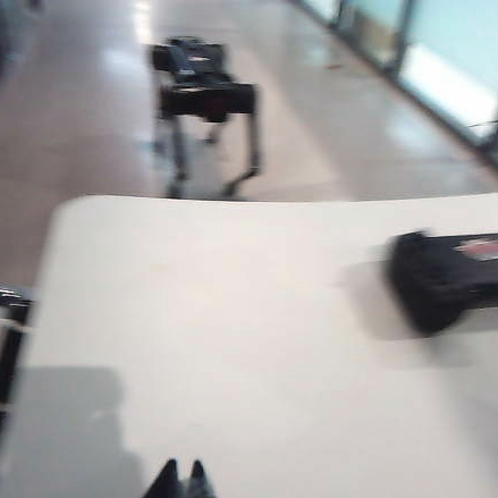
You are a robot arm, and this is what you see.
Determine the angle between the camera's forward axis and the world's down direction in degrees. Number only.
54
